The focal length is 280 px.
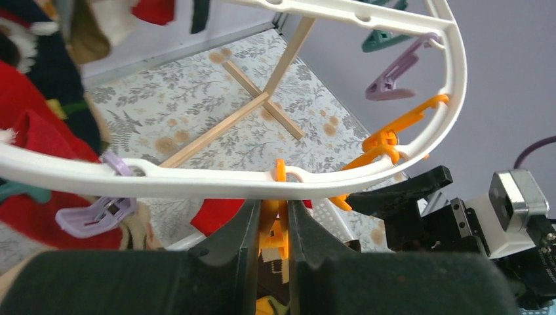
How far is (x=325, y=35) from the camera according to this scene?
33.11 inches

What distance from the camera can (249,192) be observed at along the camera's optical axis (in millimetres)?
119

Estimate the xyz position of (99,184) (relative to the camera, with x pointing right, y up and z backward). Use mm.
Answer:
(-72, -9, -111)

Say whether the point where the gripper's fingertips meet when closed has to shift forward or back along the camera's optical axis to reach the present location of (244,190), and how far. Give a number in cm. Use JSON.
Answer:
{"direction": "back", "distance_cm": 3.1}

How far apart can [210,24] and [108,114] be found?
33.8 centimetres

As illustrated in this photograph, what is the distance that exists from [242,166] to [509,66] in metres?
0.608

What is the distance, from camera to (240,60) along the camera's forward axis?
762 millimetres

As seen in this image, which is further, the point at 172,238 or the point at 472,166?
the point at 472,166

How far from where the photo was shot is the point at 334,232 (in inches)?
21.27

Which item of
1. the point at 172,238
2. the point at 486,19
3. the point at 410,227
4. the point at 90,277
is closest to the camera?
the point at 90,277

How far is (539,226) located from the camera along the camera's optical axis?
22.0cm

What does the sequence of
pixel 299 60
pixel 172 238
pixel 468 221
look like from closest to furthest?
pixel 468 221
pixel 172 238
pixel 299 60

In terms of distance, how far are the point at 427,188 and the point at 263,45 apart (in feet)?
2.208

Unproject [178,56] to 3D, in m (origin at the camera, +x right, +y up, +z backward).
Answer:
(-0.246, 0.253, -0.685)

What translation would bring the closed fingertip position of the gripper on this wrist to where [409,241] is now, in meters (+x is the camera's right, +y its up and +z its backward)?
(0.150, -0.073, -0.169)

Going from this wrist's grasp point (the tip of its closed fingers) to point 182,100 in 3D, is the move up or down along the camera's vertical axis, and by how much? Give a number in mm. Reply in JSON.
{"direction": "up", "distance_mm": 155}

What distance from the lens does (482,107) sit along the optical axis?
0.663m

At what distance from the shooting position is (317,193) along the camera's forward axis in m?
0.126

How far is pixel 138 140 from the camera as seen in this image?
554 millimetres

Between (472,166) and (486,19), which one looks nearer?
(486,19)

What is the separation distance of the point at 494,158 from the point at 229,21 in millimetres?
771

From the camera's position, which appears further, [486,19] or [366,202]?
[486,19]

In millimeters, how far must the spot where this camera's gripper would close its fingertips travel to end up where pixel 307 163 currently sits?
556

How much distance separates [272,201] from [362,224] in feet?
2.006

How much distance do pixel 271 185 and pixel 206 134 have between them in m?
0.494

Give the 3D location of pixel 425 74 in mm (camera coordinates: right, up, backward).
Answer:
(377, 222, -723)

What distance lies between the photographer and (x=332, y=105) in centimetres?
83.1
